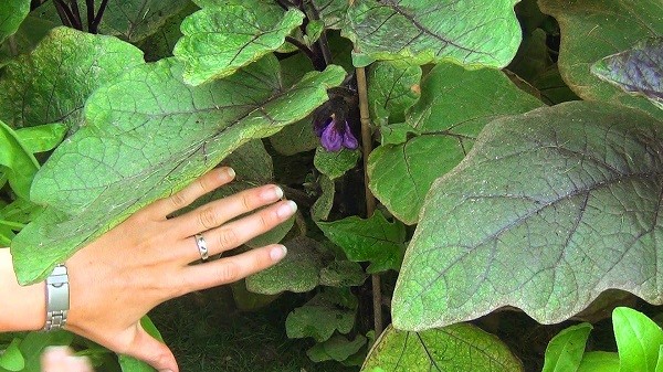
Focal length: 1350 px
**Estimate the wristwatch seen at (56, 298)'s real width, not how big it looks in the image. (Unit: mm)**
15 mm.

